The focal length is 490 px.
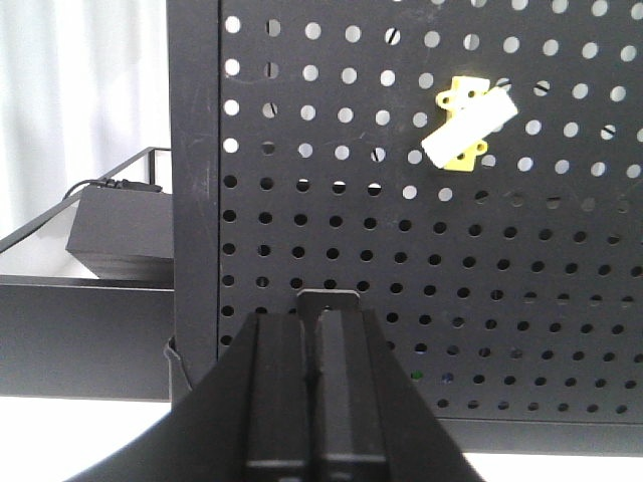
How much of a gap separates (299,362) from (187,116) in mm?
140

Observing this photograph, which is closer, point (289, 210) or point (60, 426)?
point (289, 210)

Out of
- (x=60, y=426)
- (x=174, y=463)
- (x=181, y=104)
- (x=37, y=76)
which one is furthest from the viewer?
(x=37, y=76)

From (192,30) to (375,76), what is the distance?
7.4 centimetres

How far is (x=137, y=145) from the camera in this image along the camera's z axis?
37.25 inches

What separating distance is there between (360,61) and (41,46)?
866 millimetres

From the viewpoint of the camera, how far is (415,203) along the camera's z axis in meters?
0.22

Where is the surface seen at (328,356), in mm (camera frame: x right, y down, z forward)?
(3, 25, 91)

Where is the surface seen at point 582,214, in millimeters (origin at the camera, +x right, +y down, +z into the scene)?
(120, -2, 219)

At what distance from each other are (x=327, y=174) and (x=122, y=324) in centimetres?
14.3

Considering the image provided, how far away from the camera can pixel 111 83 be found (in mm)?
906

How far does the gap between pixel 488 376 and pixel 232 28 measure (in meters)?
0.20

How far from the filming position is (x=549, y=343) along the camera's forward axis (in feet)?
0.79

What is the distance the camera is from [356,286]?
230 millimetres

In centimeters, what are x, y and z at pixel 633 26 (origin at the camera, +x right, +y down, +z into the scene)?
(12.7, -7.6, 19.5)

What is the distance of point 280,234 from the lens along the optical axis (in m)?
0.22

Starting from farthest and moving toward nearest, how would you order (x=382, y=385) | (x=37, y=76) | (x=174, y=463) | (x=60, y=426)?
(x=37, y=76) > (x=60, y=426) > (x=382, y=385) > (x=174, y=463)

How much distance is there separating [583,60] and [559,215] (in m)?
0.07

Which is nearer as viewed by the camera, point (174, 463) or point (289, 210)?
point (174, 463)

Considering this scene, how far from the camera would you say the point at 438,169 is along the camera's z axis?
21.3 cm

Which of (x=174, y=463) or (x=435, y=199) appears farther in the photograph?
(x=435, y=199)

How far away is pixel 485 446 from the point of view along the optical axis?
262 millimetres

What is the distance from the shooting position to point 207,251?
0.22 meters
